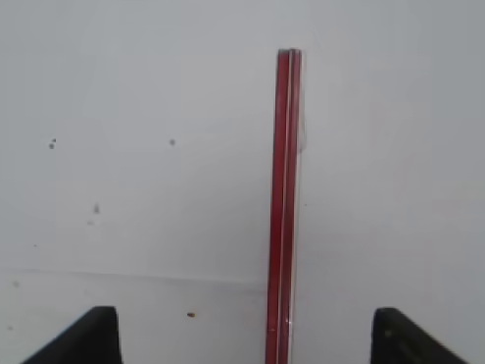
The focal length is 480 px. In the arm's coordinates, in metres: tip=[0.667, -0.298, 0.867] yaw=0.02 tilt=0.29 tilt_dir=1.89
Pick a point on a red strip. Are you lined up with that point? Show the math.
Red strip: pixel (285, 247)
Where the gripper would land: (263, 263)
Offset right in the picture ≈ 0.010 m
Offset up in the picture ≈ 0.008 m
Picture right, in the arm's axes = (cos(yaw), sin(yaw)) = (cos(0.02), sin(0.02)) = (1.000, 0.020)
Picture up, in the arm's axes = (-sin(yaw), cos(yaw)) = (-0.020, 1.000)
Move = offset right · picture right + offset up · picture up = 0.010 · (1.000, 0.020) + 0.008 · (-0.020, 1.000) = (0.010, 0.008) m
New position = tip + move = (0.667, -0.298) + (0.010, 0.008) = (0.677, -0.290) m
Length of the move = √(0.010² + 0.008²) = 0.013 m
Lined up (within 0.02 m)? 0.013 < 0.02, so yes
